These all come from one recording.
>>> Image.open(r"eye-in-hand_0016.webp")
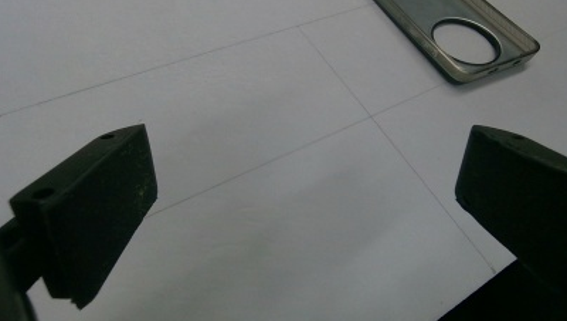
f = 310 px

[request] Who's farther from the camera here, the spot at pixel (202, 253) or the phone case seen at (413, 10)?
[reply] The phone case seen at (413, 10).
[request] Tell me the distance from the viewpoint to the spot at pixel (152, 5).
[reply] Around 22.7 centimetres.
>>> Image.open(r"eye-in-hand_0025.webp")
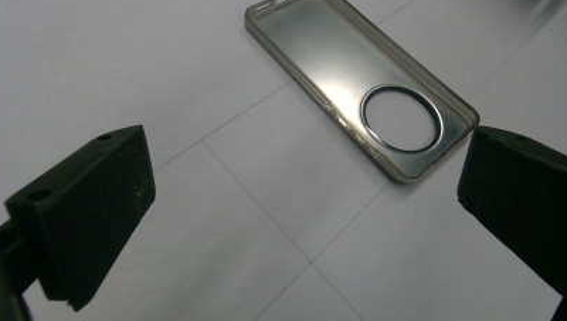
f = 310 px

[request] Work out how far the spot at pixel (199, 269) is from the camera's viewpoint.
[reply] Around 15.1 centimetres.
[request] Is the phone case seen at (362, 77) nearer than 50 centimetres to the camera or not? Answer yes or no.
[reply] Yes.
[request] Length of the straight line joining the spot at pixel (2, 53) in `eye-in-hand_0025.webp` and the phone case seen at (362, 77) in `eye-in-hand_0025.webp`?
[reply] Around 23.0 centimetres.
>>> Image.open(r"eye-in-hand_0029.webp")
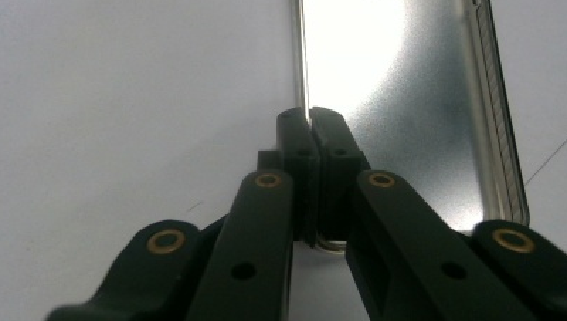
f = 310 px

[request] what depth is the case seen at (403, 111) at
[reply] Around 12.0 centimetres.
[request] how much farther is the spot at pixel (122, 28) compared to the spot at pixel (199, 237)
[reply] Around 4.5 centimetres.
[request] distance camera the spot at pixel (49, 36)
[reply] Around 10.7 centimetres.
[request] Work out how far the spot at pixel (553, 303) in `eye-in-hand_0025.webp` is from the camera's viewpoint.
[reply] Around 16.6 centimetres.
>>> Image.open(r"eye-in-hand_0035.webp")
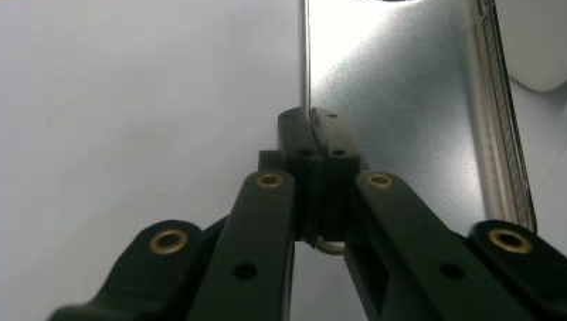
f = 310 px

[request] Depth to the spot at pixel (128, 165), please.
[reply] Around 18.8 centimetres.
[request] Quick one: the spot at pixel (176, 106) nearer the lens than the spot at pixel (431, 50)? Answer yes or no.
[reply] No.
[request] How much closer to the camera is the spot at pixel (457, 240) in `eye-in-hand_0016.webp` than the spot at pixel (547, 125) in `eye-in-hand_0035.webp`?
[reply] 11.5 centimetres.
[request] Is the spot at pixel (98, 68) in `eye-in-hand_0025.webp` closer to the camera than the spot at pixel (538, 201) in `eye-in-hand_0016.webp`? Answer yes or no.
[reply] No.
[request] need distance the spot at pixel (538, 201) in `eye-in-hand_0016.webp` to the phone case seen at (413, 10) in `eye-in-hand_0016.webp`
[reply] Around 23.5 centimetres.
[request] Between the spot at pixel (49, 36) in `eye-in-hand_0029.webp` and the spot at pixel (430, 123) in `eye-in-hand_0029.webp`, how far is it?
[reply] Around 14.3 centimetres.
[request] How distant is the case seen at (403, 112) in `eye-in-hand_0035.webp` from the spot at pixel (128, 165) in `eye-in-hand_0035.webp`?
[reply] Around 16.0 centimetres.
